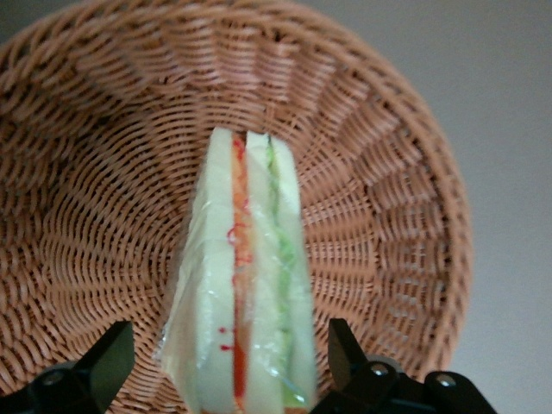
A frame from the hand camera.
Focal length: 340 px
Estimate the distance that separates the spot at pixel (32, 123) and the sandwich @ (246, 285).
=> 5.8 inches.
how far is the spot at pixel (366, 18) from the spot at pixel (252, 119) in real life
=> 4.1 inches.
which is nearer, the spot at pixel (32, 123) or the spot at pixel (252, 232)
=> The spot at pixel (252, 232).
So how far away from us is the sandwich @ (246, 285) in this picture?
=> 5.2 inches.
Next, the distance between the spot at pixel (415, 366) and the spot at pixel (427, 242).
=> 3.0 inches.
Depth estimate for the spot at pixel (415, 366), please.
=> 7.9 inches.
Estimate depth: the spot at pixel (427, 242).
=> 7.8 inches.
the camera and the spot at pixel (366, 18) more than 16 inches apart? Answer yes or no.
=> No.
